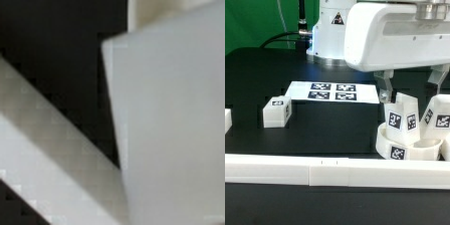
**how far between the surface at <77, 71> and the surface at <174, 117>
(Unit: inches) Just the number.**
4.4

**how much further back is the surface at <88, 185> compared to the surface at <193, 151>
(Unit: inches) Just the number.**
3.4

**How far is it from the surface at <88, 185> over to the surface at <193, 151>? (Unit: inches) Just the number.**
3.8

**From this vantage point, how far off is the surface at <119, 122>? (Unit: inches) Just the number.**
3.1

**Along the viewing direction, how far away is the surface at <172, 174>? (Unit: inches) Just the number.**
3.1

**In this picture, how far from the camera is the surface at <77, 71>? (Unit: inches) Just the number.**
7.1

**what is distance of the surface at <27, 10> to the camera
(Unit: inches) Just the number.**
6.9

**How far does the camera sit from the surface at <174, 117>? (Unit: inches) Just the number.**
3.0

